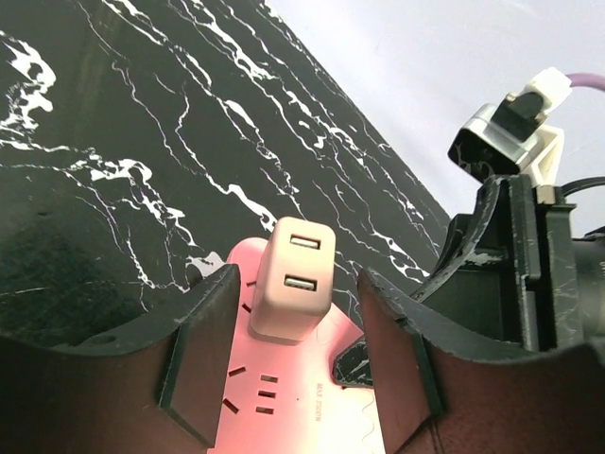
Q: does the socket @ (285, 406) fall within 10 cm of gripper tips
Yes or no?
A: yes
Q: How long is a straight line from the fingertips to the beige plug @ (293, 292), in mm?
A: 12 mm
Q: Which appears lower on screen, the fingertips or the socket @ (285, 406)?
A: the socket @ (285, 406)
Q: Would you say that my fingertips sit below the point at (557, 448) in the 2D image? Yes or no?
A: no
